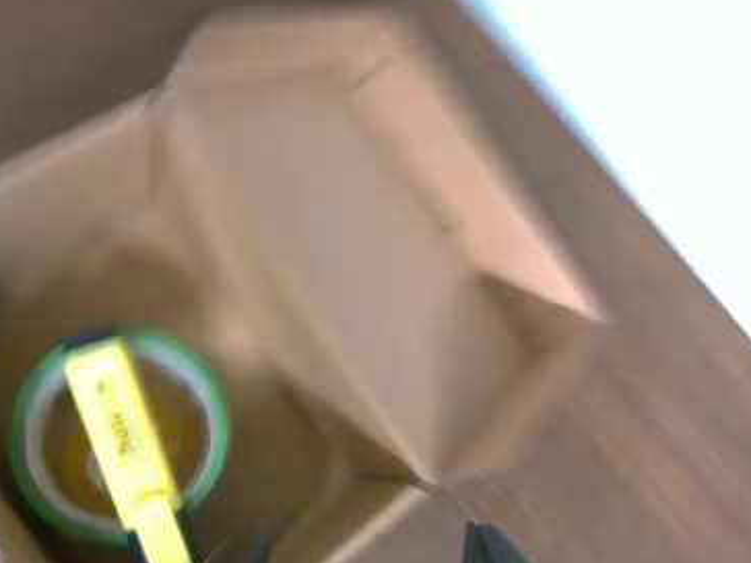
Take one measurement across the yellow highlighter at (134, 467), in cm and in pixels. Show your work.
True size: about 2.5 cm
Edges: (104, 478), (166, 456)
Apparent size = sqrt((166 - 104)^2 + (478 - 456)^2) = 66 px
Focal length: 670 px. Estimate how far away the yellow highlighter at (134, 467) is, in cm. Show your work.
Distance = focal length * true size / apparent size = 670 * 2.5 / 66 = 25.4 cm
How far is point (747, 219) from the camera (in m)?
0.42
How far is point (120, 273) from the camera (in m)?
0.35
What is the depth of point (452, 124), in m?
0.35
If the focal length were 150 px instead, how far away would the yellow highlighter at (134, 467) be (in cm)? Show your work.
Distance = focal length * true size / apparent size = 150 * 2.5 / 66 = 5.7 cm
